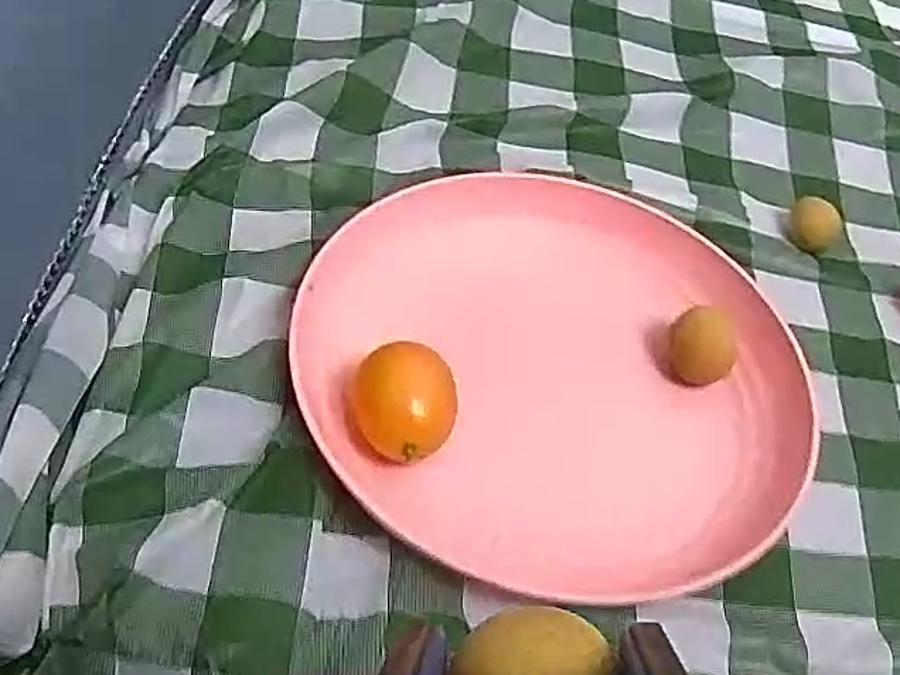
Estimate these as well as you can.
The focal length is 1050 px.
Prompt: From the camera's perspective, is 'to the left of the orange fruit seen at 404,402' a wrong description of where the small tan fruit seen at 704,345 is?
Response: yes

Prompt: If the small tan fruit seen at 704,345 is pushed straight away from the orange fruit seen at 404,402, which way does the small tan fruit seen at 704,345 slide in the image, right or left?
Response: right

